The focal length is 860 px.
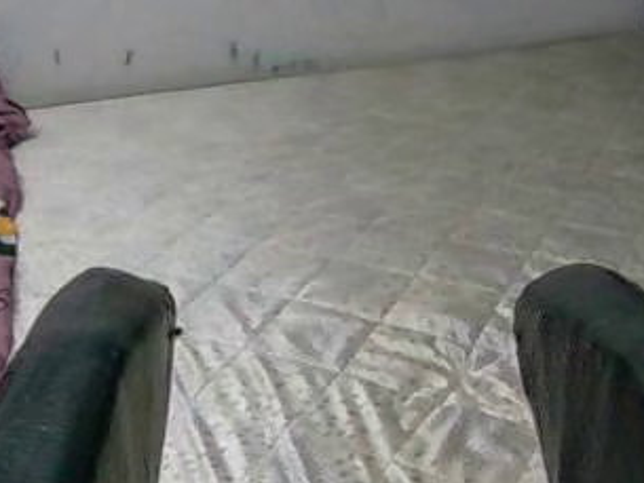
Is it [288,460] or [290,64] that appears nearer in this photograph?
[288,460]

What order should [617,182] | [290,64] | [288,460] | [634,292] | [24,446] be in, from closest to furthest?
[24,446] < [634,292] < [288,460] < [617,182] < [290,64]

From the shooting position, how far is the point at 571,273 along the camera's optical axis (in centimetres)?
10.5

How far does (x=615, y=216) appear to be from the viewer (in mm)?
1034

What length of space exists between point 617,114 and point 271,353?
0.783 meters

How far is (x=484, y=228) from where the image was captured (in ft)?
3.315

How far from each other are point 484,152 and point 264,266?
1.383 ft

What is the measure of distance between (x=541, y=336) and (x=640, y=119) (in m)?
1.305

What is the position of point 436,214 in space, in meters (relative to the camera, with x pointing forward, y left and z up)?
(1.045, -0.136, 0.033)

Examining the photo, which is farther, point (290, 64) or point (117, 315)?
point (290, 64)

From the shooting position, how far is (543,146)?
1228mm

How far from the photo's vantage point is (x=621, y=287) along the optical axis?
0.096 meters

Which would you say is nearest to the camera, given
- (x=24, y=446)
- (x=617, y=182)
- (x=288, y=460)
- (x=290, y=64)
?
(x=24, y=446)

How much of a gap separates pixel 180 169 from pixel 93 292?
110.4 centimetres

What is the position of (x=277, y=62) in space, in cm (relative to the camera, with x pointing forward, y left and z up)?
(152.9, 8.0, 31.9)

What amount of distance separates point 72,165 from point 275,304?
471 millimetres

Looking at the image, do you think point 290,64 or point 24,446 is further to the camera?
point 290,64

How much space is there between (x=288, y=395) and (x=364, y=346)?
3.87 inches

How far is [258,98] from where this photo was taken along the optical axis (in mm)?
1433

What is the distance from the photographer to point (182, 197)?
1.099 metres

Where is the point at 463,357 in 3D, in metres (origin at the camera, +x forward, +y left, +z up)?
(0.795, -0.128, -0.106)

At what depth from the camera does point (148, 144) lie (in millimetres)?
1261

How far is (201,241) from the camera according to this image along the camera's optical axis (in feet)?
3.262
